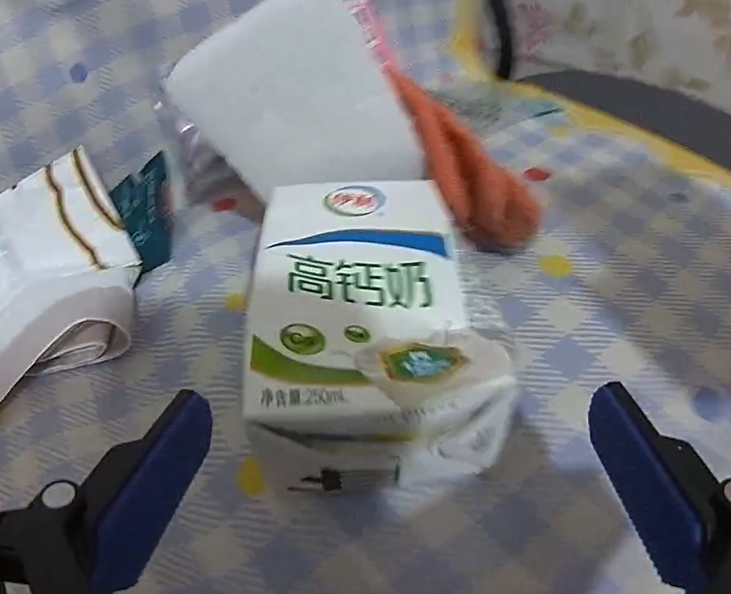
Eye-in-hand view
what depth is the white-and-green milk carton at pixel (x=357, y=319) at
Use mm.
~138 millimeters.
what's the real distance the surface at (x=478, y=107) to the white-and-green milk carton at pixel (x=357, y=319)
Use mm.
~242 millimeters.
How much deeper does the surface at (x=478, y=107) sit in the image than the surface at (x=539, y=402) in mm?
~167 millimeters.
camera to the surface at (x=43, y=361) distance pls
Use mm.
~179 millimeters.
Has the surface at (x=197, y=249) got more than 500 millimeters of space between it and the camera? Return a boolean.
False
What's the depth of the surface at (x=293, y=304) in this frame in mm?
~136 millimeters.
